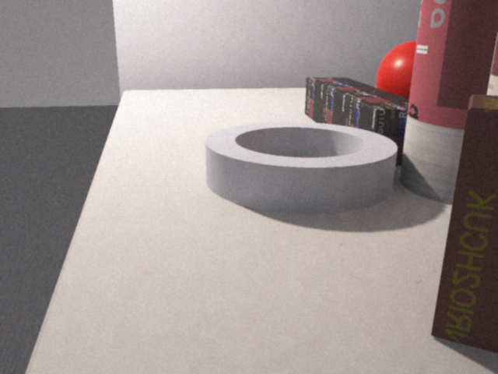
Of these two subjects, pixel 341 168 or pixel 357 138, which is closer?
pixel 341 168

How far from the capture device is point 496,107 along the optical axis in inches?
4.66

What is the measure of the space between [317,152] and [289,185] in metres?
0.09

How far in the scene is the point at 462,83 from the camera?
0.744ft

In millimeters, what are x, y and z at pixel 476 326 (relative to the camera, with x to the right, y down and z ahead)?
(65, 40, 134)

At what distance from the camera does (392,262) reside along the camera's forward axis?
185mm

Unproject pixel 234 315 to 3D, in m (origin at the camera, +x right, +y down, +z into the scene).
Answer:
(-0.005, 0.041, 0.150)

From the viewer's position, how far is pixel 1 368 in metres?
1.08

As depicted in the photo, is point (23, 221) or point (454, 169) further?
point (23, 221)

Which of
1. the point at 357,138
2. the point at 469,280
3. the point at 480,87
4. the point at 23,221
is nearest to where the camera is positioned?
the point at 469,280

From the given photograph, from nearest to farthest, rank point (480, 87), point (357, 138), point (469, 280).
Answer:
point (469, 280)
point (480, 87)
point (357, 138)

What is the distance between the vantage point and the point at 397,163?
0.31 metres

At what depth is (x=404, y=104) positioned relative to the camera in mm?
321

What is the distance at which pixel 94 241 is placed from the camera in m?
0.20

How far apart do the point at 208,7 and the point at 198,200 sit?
0.54 m

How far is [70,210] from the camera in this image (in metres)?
2.00

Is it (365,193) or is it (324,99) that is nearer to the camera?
(365,193)

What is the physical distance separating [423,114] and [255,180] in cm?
9.7

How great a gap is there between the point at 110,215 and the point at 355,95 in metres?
0.21

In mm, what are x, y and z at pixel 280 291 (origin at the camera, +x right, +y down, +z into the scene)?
(11, 37, 164)

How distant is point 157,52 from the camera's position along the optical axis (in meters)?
0.71

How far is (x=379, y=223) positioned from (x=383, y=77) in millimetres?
261

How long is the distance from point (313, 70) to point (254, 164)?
58.1 cm
